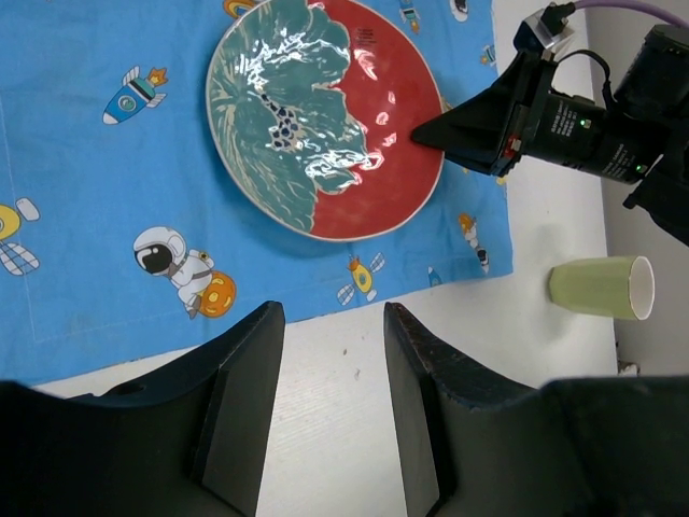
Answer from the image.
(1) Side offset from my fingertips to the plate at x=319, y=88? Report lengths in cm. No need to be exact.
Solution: left: 2 cm
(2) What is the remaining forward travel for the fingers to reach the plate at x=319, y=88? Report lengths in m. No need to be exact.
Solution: approximately 0.28 m
